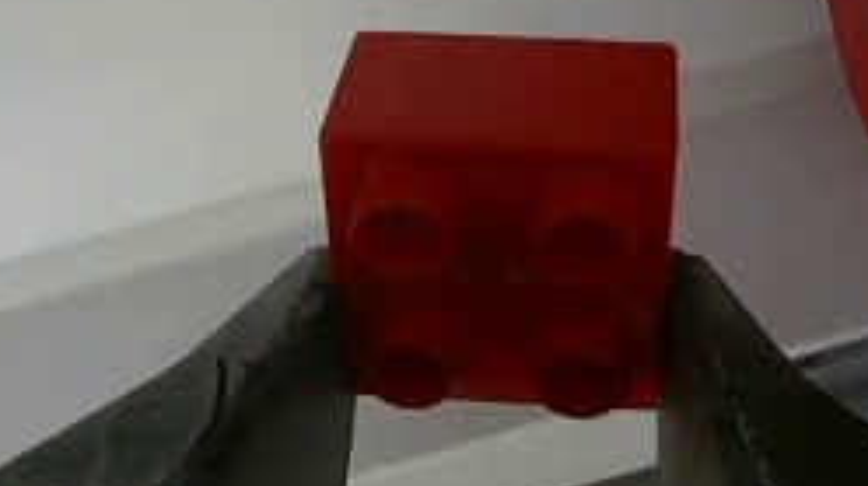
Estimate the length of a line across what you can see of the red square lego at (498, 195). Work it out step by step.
Physical size: about 3.6 cm
Opposite edges: (491, 401), (504, 41)
Apparent size = sqrt((504 - 491)^2 + (401 - 41)^2) = 360 px
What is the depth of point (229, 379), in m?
0.103
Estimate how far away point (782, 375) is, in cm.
10.5
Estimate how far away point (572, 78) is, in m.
0.132
